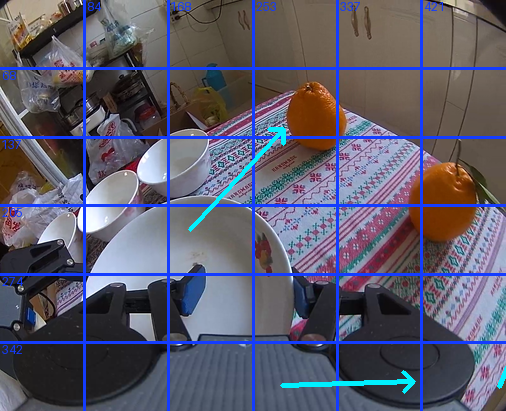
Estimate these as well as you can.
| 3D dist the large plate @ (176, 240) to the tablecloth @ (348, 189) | 7.8 in. |
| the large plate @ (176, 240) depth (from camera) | 7.4 in. |
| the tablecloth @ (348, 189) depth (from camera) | 10.1 in. |
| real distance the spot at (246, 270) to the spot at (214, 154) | 9.6 in. |
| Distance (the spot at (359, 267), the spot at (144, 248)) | 7.7 in. |
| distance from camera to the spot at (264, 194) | 11.2 in. |
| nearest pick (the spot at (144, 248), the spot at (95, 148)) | The spot at (144, 248). |
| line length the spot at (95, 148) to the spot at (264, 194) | 47.2 in. |
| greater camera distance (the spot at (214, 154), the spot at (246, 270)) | The spot at (214, 154). |
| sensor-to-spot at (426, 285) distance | 6.7 in. |
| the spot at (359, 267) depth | 8.0 in. |
